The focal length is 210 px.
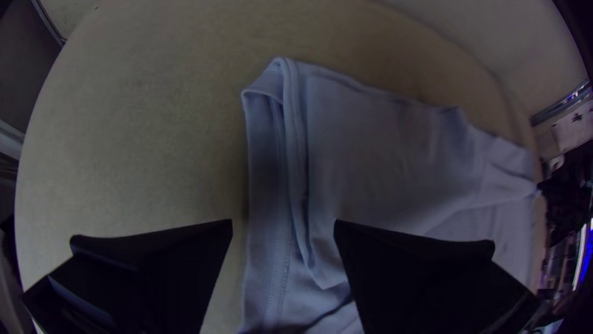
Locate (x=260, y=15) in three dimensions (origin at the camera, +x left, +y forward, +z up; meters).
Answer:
(0.024, 0.178, 0.160)

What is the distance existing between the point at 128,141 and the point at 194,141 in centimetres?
5.5

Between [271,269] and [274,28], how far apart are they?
207mm

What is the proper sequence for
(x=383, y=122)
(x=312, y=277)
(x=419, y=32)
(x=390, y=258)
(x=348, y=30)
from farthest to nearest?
(x=419, y=32)
(x=348, y=30)
(x=383, y=122)
(x=312, y=277)
(x=390, y=258)

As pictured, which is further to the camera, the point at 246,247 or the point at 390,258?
the point at 246,247

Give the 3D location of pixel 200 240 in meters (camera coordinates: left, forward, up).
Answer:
(0.032, 0.075, -0.028)

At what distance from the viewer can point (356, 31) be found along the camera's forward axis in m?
0.201

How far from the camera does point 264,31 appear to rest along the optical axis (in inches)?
6.76

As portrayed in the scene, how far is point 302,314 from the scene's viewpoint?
0.391 feet

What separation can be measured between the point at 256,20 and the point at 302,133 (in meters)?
0.139

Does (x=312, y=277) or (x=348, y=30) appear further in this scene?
(x=348, y=30)

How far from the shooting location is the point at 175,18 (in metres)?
0.161

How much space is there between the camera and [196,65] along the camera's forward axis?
0.494 feet

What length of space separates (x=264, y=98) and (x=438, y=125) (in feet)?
0.517

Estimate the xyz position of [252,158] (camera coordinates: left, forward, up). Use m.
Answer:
(0.019, 0.134, 0.007)

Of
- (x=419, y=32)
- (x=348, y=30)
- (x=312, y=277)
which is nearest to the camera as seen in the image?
(x=312, y=277)

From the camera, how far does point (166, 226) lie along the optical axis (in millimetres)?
120

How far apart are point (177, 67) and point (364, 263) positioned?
0.613 ft

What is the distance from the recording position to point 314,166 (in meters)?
0.131

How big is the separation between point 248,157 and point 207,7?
182mm

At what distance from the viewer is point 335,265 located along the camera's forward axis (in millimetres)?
122

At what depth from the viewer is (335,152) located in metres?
0.135
